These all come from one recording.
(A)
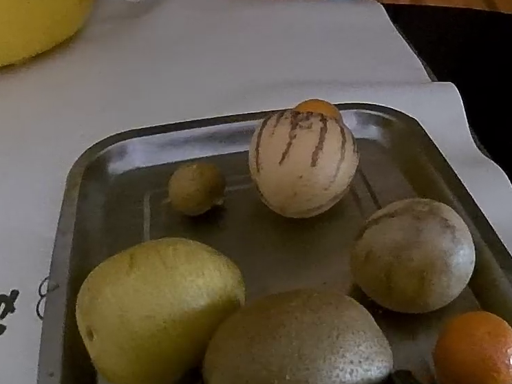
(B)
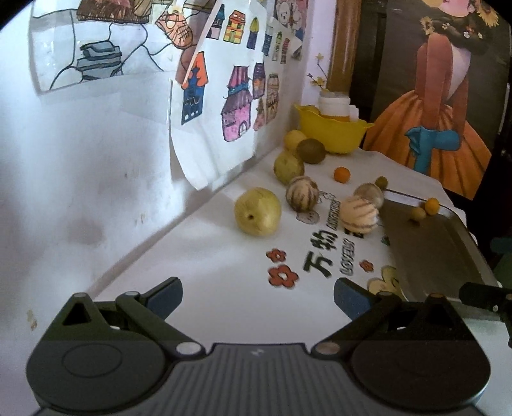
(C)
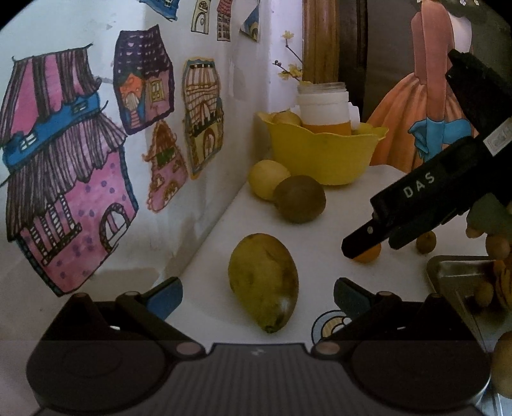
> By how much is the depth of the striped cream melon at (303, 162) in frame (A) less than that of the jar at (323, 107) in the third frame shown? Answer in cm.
8.1 centimetres
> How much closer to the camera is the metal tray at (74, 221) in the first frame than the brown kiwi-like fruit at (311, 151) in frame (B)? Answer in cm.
24.5 centimetres
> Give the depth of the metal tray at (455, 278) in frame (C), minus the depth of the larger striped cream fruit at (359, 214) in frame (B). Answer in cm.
-8.8 centimetres
